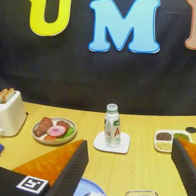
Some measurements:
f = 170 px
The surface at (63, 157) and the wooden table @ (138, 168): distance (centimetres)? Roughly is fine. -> 51
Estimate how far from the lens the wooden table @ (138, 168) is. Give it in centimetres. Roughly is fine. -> 54
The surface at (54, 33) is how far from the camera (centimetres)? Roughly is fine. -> 87
